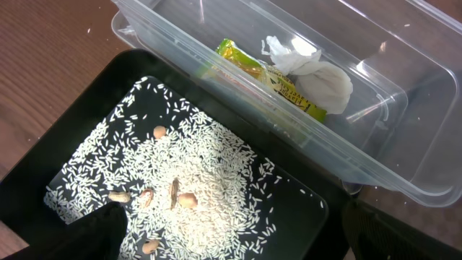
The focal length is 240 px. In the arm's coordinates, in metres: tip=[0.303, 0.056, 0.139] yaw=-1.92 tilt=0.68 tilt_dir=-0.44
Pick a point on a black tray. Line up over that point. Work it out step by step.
Black tray: pixel (26, 215)
Going straight down, the gripper lands at: (220, 195)
Error right in the picture ≈ -0.175 m
Error up in the picture ≈ -0.019 m
Picture right, in the arm's axes = (cos(yaw), sin(yaw)) = (cos(-1.92), sin(-1.92)) = (-0.342, -0.940)
Picture up, in the arm's axes = (-sin(yaw), cos(yaw)) = (0.940, -0.342)
Move = error right · picture right + error up · picture up = -0.175 · (-0.342, -0.940) + (-0.019) · (0.940, -0.342) = (0.042, 0.171) m
Target = tip + move = (0.303, 0.056) + (0.042, 0.171) = (0.345, 0.227) m
Length of the move = √(0.042² + 0.171²) = 0.176 m
Lined up to begin with (within 0.02 m)? 0.176 ≥ 0.02, so no
